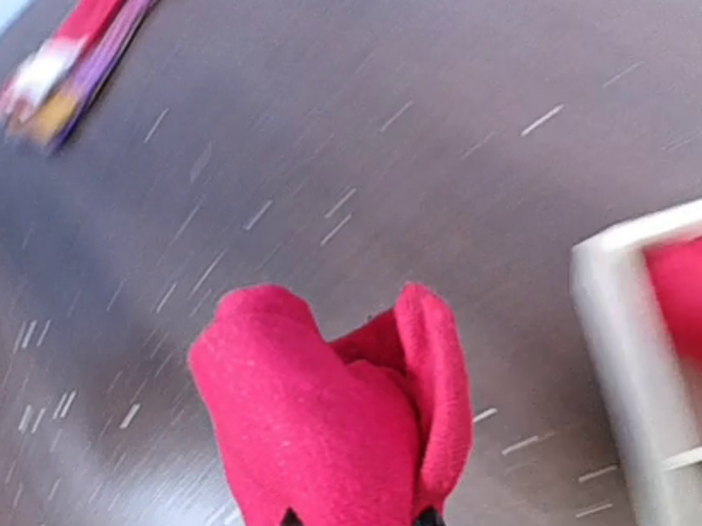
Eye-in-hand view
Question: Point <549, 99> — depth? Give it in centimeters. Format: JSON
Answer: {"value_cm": 28.8}

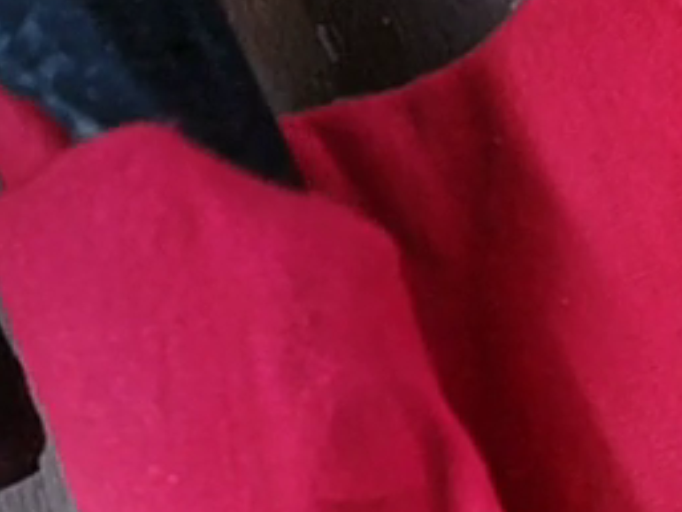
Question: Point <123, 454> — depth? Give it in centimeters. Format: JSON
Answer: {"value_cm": 7.6}

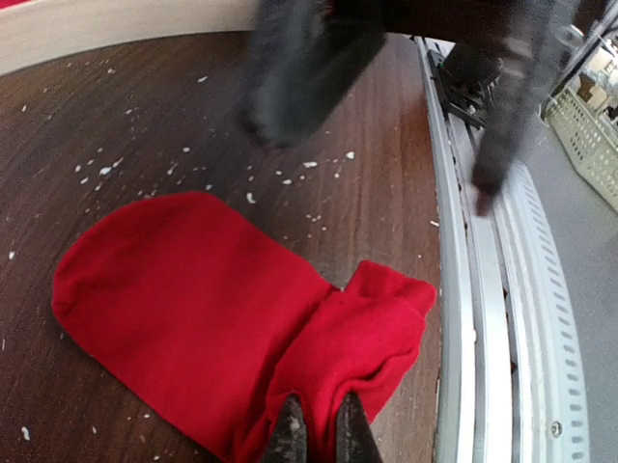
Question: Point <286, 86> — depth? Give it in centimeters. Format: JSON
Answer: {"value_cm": 6.1}

